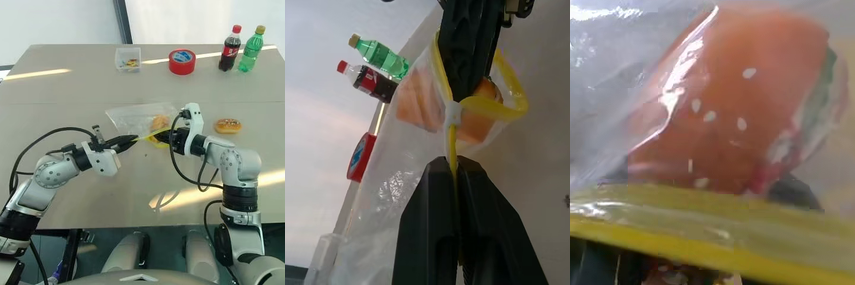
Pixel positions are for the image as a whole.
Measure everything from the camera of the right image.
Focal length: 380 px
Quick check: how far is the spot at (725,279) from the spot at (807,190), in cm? about 2.5 centimeters
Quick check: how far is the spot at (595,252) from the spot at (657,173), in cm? about 1.9 centimeters
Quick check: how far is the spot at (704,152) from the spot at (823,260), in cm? about 2.7 centimeters
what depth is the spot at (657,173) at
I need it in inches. about 2.8 inches
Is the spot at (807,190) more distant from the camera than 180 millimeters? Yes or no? no
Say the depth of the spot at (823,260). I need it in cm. about 6.5 centimeters
